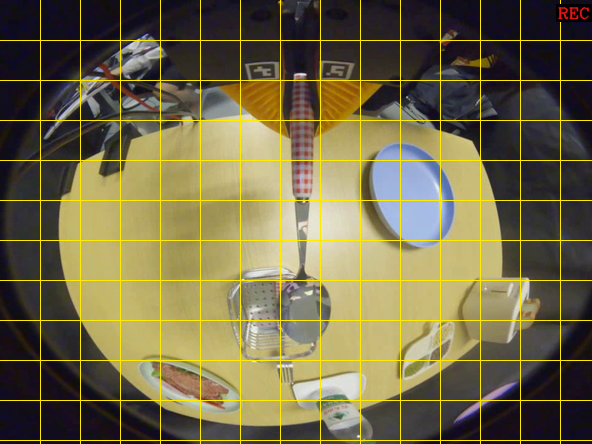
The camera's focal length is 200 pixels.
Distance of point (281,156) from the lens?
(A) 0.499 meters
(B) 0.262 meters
(B) 0.262 meters
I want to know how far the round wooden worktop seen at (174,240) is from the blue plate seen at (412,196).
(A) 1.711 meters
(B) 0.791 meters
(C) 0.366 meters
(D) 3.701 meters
(C) 0.366 meters
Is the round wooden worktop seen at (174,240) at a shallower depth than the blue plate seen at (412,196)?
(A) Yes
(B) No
(A) Yes
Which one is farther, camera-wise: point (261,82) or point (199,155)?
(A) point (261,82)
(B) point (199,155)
(B) point (199,155)
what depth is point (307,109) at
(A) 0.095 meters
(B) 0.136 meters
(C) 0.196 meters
(A) 0.095 meters
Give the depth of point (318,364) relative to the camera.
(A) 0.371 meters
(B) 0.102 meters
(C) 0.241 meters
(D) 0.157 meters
(C) 0.241 meters
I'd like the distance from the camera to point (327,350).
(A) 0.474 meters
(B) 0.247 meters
(B) 0.247 meters
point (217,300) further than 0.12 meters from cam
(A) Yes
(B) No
(A) Yes
